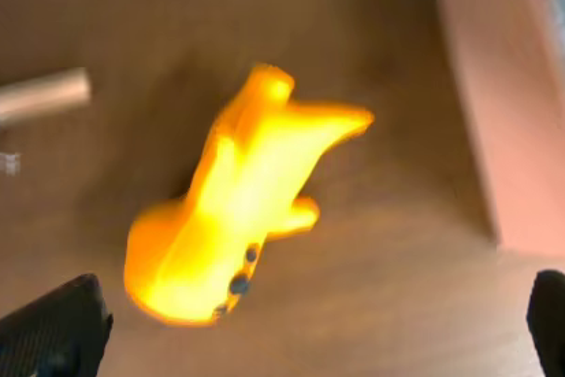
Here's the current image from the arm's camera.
Prompt: Looking down the gripper's axis, how far ahead of the tips is the orange toy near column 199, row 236 (cm)? Just the number.
Response: 10.0

Prompt: Is the closest approach of the TCP's axis to the orange toy within 4 centimeters?
Response: no

